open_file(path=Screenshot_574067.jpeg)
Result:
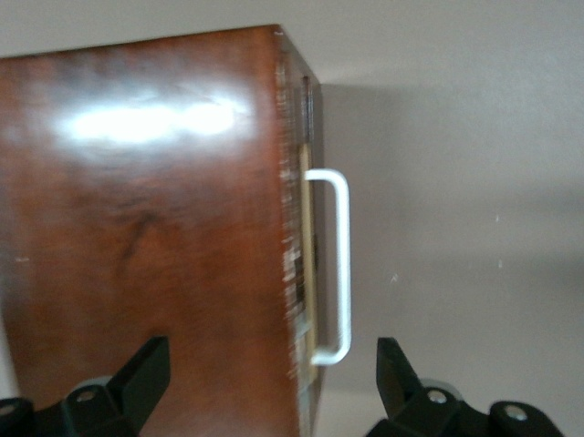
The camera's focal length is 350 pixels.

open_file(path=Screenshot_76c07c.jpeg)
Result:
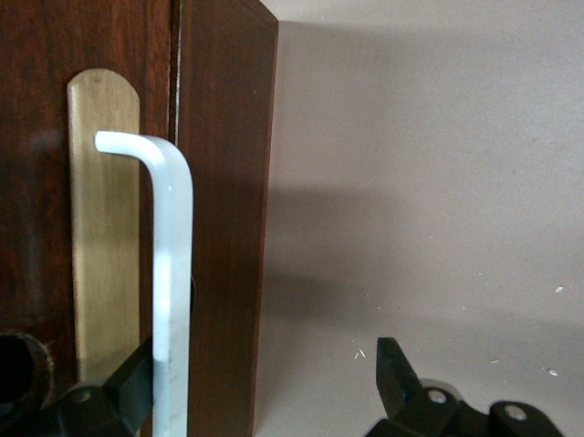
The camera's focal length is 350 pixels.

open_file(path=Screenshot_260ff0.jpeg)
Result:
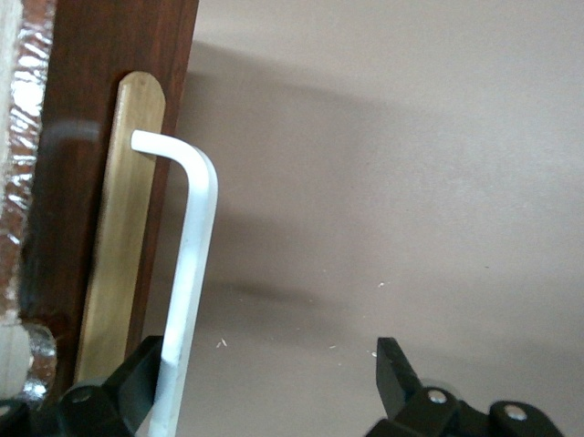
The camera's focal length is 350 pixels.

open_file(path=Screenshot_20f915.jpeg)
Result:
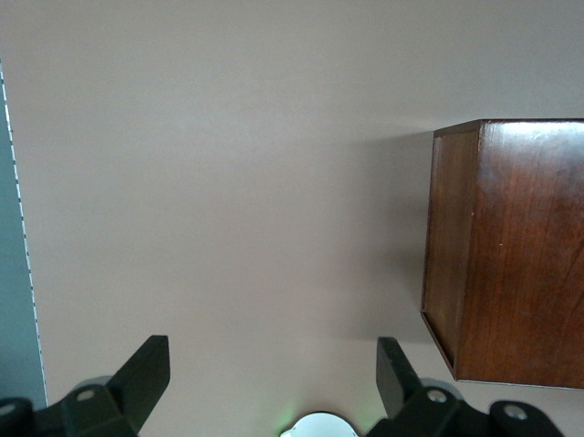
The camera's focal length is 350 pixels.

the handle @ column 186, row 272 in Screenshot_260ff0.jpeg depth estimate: 0.126 m.
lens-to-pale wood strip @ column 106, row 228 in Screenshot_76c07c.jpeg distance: 0.130 m.
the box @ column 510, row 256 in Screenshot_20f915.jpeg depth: 0.437 m.
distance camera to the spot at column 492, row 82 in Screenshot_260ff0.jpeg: 0.246 m.
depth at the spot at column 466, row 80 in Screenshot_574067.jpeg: 0.380 m.
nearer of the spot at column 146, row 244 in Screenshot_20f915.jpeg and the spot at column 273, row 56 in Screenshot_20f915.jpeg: The spot at column 273, row 56 in Screenshot_20f915.jpeg.
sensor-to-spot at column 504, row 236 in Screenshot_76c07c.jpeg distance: 0.219 m.
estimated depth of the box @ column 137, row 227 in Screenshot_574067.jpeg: 0.251 m.
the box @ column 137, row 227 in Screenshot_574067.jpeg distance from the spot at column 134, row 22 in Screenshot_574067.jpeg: 0.332 m.
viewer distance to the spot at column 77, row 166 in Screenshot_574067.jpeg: 0.251 m.
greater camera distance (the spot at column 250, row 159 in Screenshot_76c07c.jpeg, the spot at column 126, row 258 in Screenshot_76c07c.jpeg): The spot at column 250, row 159 in Screenshot_76c07c.jpeg.
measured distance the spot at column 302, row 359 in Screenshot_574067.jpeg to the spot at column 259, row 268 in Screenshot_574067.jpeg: 0.082 m.
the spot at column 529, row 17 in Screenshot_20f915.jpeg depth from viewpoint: 0.570 m.
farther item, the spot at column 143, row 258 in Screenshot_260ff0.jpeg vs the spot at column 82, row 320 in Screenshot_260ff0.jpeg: The spot at column 143, row 258 in Screenshot_260ff0.jpeg.
